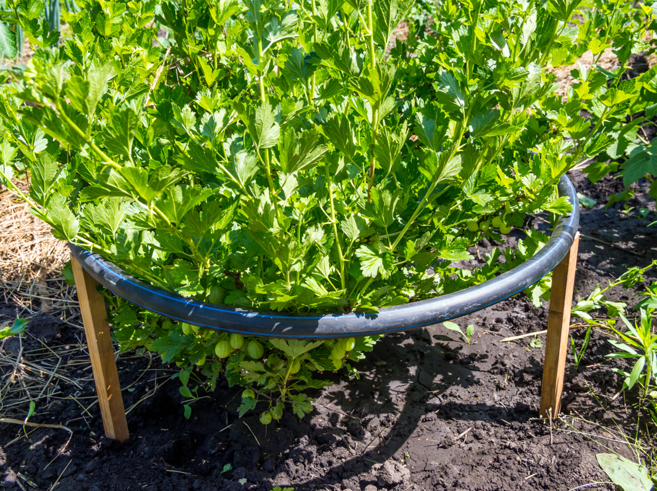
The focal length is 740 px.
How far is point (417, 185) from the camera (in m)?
1.17
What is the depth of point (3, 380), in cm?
171.9
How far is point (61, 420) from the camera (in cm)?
158.1
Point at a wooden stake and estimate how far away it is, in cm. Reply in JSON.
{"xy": [101, 353], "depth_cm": 137.3}
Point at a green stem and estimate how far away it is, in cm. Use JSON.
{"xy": [336, 228], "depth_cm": 108.2}
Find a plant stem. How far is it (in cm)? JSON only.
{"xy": [432, 185], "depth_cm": 105.0}
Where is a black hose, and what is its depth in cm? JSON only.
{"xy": [339, 319], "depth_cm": 107.9}
